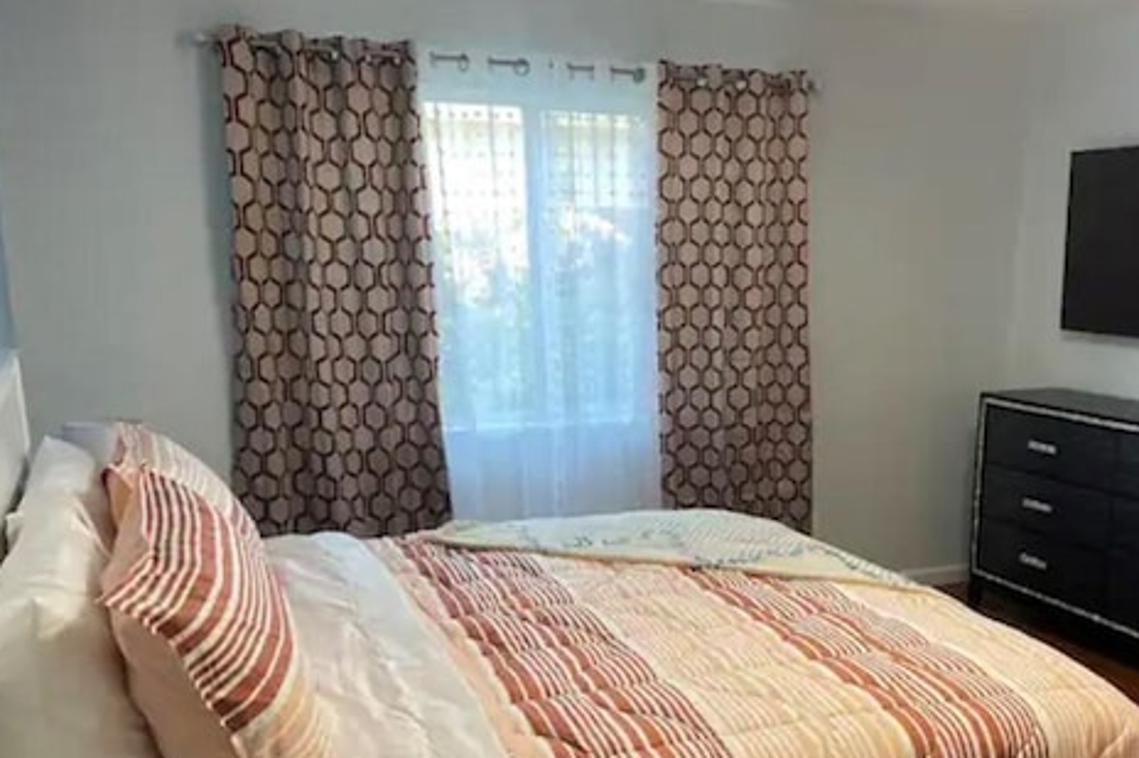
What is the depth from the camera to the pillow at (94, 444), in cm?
264.1
